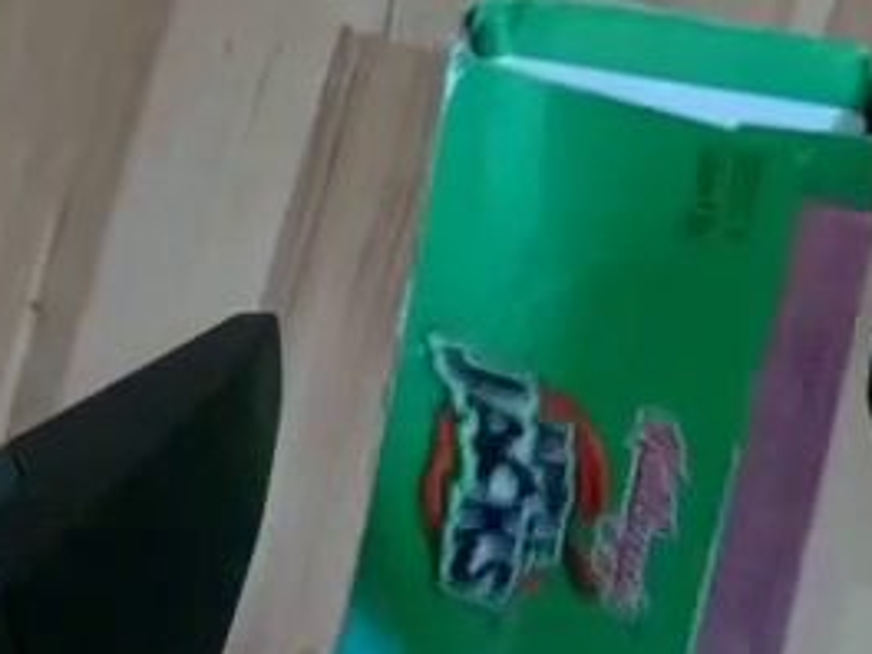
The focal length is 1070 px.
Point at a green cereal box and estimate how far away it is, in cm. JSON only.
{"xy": [619, 440], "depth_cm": 8.3}
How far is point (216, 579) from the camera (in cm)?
8.8
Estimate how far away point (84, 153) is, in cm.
20.9
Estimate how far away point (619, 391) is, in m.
0.083
